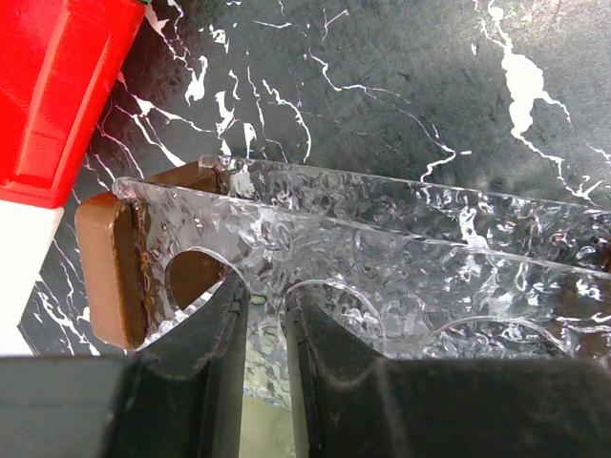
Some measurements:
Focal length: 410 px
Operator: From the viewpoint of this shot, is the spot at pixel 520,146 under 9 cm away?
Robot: no
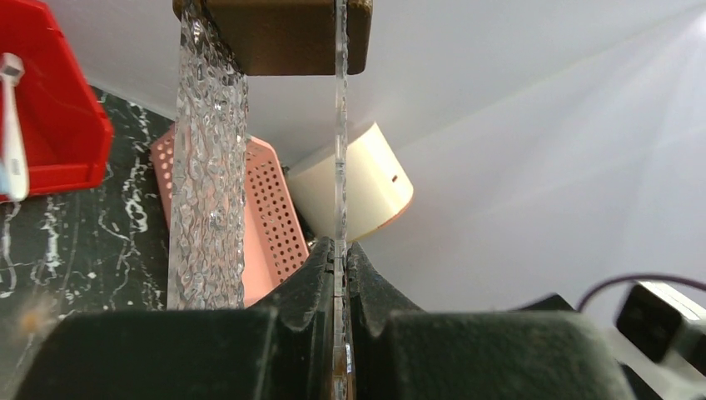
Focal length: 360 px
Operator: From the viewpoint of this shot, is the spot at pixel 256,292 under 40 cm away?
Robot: no
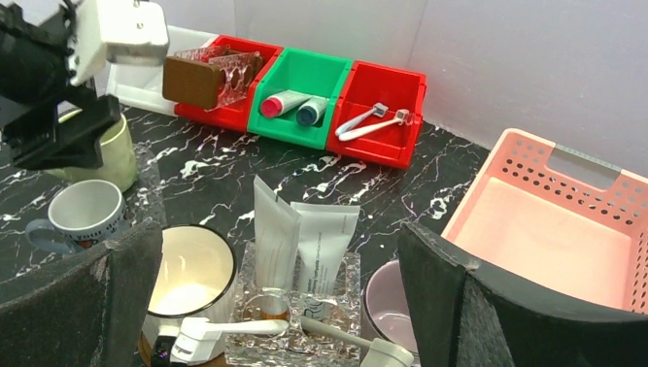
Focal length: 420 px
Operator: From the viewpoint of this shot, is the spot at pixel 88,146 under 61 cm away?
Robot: yes
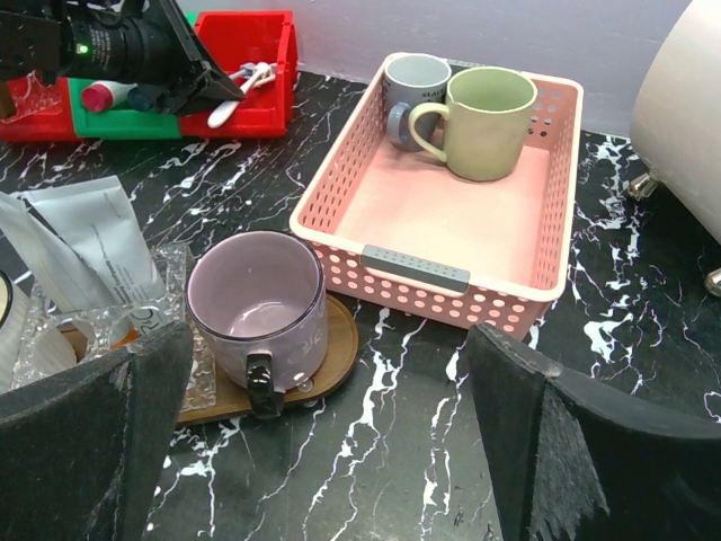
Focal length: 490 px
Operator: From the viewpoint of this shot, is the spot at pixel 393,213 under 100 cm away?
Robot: yes
